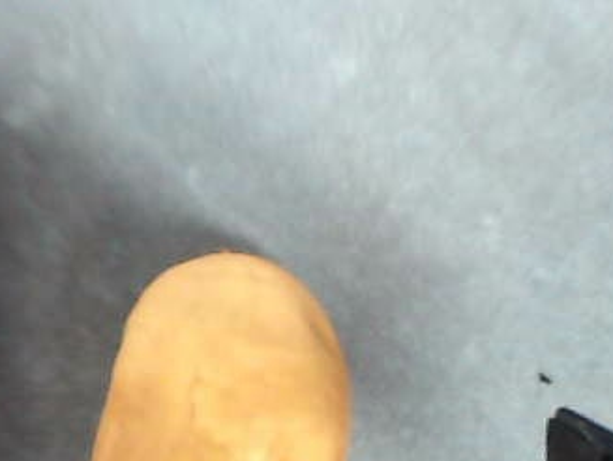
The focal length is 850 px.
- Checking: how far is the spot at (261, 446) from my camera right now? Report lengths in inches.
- 7 in
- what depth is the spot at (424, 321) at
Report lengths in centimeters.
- 24 cm
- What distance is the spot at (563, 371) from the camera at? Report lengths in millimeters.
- 236 mm
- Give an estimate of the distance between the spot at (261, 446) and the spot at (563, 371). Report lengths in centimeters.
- 10 cm
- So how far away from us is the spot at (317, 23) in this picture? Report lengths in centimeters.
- 26 cm
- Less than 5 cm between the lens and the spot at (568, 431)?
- No
